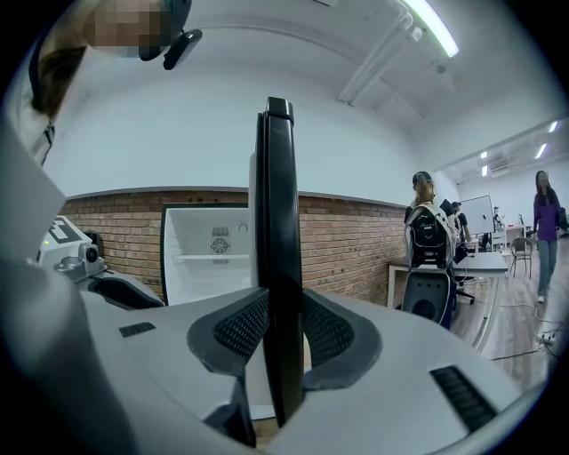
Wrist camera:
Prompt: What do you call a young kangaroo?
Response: A joey

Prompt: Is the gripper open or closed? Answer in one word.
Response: Closed

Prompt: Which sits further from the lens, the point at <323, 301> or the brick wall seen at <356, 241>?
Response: The brick wall seen at <356, 241>

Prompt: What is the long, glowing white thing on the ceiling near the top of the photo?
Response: It is a strip light.

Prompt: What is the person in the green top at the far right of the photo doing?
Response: The person at the far right is wearing a purple top, not a green one, and appears to be standing or walking.

